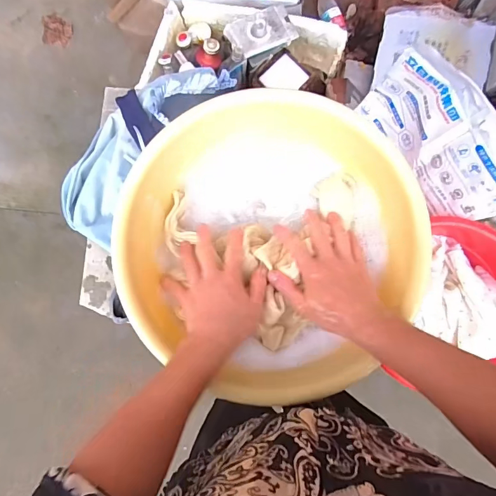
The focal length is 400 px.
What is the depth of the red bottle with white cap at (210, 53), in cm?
123.9
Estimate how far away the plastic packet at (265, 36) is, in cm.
120.6
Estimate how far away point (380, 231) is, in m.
0.47
